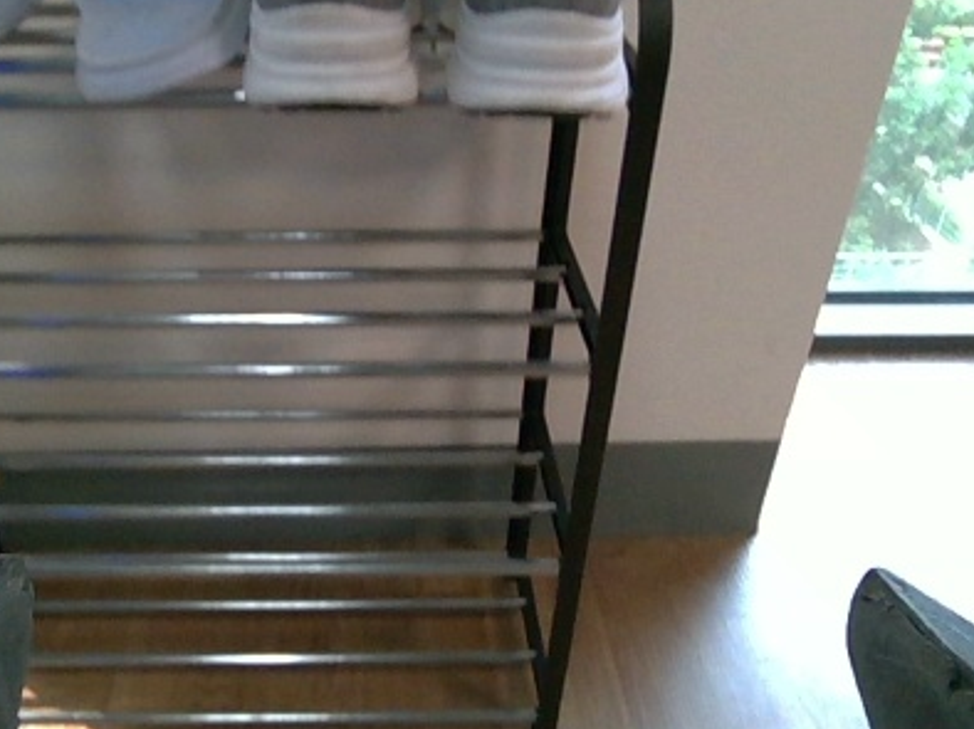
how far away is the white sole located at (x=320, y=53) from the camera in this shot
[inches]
The camera is separated from the white sole located at (x=320, y=53) by 19.4 in.
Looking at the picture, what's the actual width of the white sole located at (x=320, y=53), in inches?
The breadth of the white sole located at (x=320, y=53) is about 1.9 in.
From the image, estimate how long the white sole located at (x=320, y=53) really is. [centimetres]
In real life, the white sole located at (x=320, y=53) is about 8.1 cm long.
